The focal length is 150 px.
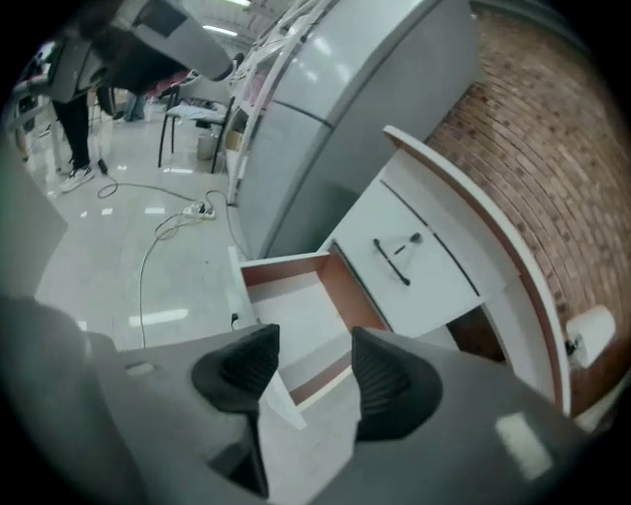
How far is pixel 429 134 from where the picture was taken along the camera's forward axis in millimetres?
528

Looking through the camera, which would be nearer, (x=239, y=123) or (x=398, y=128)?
(x=398, y=128)

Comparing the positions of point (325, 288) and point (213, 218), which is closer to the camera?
point (325, 288)

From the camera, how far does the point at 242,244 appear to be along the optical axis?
0.810 m

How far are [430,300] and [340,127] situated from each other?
1.578 feet

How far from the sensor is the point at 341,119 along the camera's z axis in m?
0.335

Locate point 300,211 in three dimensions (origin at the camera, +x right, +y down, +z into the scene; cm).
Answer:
(-5.8, -16.1, 58.9)

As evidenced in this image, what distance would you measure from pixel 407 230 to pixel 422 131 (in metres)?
0.642

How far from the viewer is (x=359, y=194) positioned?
27.45 inches

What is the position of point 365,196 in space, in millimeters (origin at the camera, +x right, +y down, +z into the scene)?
(113, -127, 326)

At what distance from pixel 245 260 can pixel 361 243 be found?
25.12 inches

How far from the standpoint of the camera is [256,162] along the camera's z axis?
64.6 centimetres

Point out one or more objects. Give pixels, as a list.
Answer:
- open drawer [294, 311]

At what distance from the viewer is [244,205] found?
0.792 m

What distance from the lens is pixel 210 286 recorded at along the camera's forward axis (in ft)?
1.919

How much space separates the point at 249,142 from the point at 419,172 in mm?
944

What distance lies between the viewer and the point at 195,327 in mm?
456

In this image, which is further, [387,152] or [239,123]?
[239,123]
